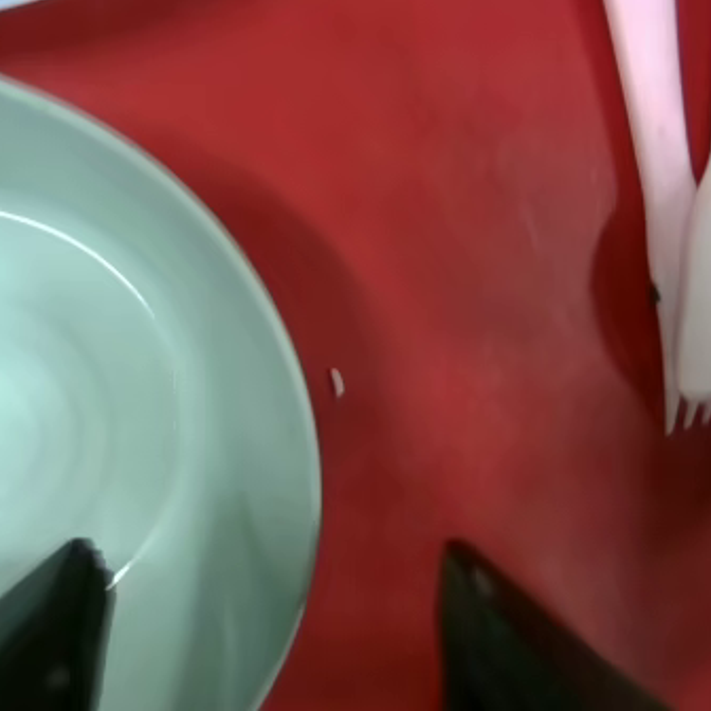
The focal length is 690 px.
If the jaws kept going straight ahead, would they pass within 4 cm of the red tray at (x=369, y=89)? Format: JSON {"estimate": false}
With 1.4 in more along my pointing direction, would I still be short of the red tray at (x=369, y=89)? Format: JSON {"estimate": true}
